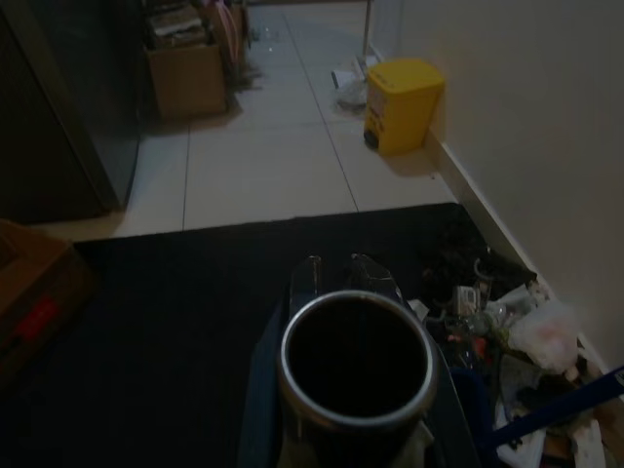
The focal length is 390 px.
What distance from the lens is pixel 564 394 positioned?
0.83 meters

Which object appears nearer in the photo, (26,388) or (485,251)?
(26,388)

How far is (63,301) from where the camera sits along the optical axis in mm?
961

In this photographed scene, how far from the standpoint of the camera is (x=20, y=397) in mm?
867

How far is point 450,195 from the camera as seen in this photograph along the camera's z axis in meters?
1.32

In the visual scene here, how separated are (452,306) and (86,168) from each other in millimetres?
1058

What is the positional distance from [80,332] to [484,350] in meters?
0.98

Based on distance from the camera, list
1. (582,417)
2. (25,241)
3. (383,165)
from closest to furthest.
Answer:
(582,417), (25,241), (383,165)

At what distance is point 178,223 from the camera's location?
1228mm

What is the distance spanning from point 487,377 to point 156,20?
1.55 metres

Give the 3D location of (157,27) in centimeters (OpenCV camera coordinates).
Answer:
(-55.0, -75.0, 139.4)

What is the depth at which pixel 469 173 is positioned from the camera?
123.2 centimetres

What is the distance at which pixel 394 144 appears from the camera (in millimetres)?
1428

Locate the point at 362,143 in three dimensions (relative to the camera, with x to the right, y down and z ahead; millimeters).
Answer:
(199, -361, 1519)

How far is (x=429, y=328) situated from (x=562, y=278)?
0.33 metres

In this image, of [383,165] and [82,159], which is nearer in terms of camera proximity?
[82,159]

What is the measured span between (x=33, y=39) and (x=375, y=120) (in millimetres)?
1010

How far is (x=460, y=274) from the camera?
1.01 meters

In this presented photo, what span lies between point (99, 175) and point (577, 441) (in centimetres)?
133.5

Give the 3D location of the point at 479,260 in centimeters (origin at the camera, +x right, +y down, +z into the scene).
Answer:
(45.1, 6.4, 104.8)

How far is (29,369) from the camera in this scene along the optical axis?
0.91 meters

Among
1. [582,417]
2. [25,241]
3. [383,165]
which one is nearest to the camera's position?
[582,417]

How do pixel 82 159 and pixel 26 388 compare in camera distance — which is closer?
pixel 26 388
